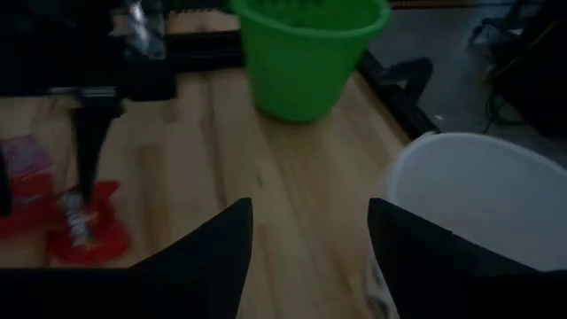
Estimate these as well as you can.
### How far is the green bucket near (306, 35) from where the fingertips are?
Close to 18.0 cm.

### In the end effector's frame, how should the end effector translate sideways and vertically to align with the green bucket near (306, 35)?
Move the gripper 0.6 cm to the right and 7.0 cm up.

